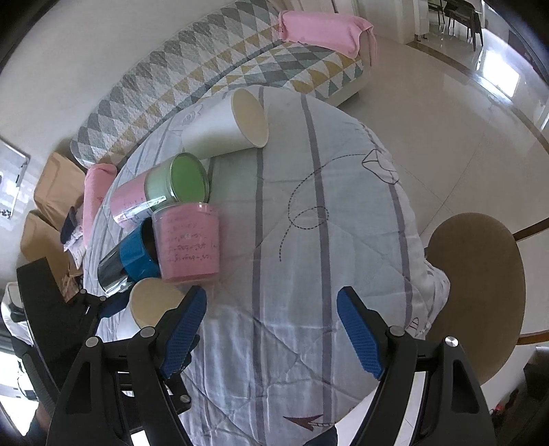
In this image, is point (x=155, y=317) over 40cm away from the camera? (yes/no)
No

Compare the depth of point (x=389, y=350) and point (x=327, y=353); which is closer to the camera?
Point (x=389, y=350)

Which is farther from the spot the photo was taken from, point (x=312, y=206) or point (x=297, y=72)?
Point (x=297, y=72)

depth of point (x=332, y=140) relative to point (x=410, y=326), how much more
About 6.3cm

